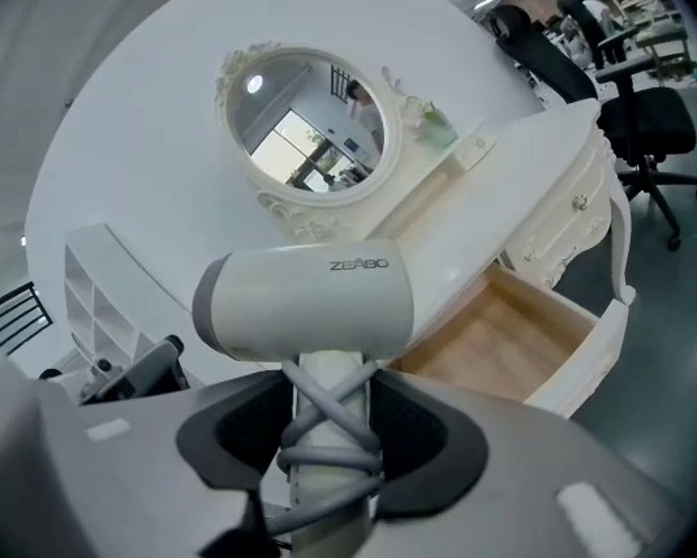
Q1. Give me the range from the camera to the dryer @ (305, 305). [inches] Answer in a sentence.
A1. The dryer @ (305, 305) sits about 3.7 inches away.

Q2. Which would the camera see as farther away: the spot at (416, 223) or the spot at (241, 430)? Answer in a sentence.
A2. The spot at (416, 223) is deeper.

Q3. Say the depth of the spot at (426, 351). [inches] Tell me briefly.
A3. Around 15.5 inches.

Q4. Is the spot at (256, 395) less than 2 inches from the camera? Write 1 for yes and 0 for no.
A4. 0

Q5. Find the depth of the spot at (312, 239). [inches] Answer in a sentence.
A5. I'd estimate 24.8 inches.

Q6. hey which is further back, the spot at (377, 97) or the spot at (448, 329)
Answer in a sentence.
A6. The spot at (377, 97) lies farther out.

